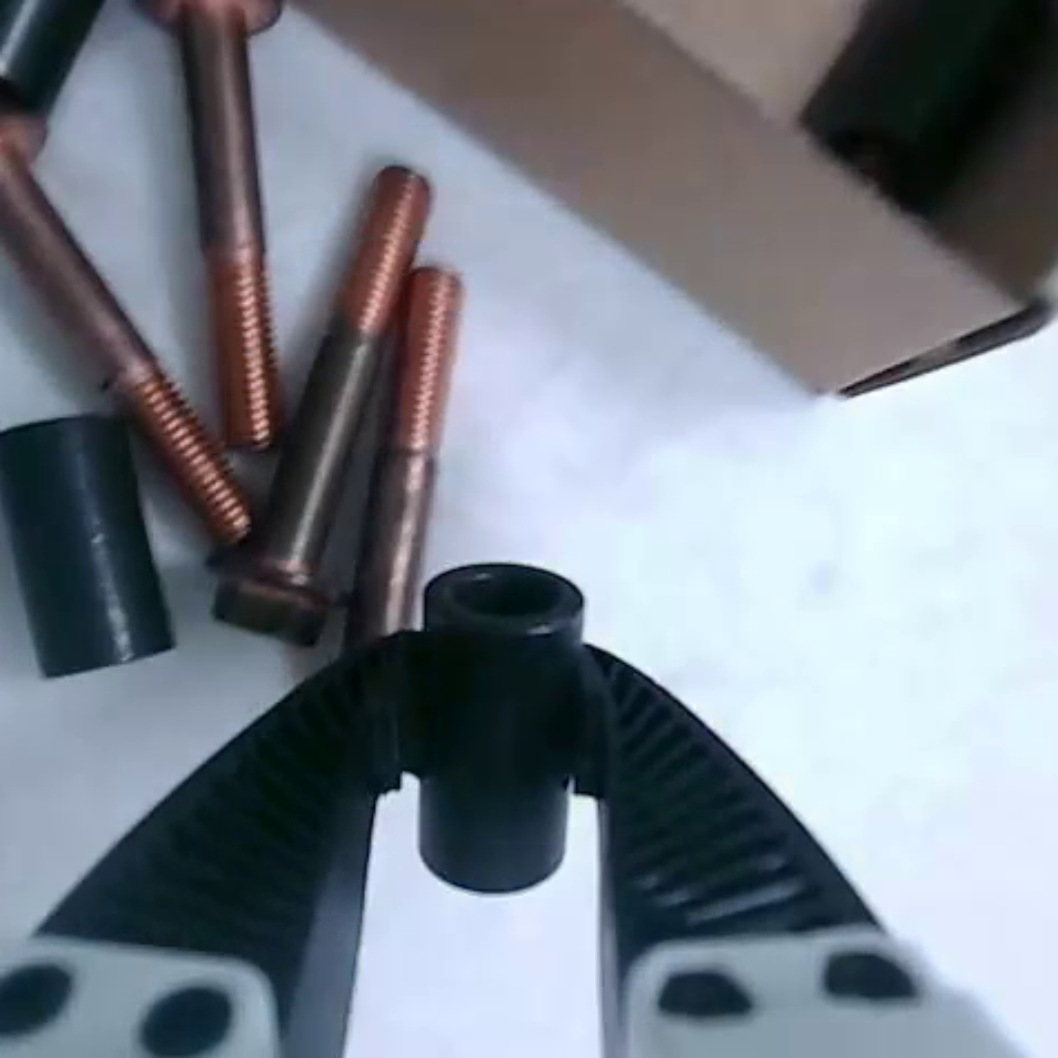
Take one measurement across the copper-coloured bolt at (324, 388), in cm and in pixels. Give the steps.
Physical size ≈ 7.3 cm
Edge pixels: (264, 631), (378, 174)
Size in the image = √((378 - 264)² + (631 - 174)²) = 471 px
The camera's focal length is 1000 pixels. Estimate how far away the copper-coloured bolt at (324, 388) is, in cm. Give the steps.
Distance = focal length × physical size / size in the image = 1000 × 7.3 / 471 = 15.5 cm
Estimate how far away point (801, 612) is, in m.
0.173
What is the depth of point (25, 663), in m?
0.149
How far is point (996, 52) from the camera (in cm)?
16.8
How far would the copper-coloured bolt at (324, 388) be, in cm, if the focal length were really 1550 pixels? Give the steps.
Distance = focal length × physical size / size in the image = 1550 × 7.3 / 471 = 24.0 cm
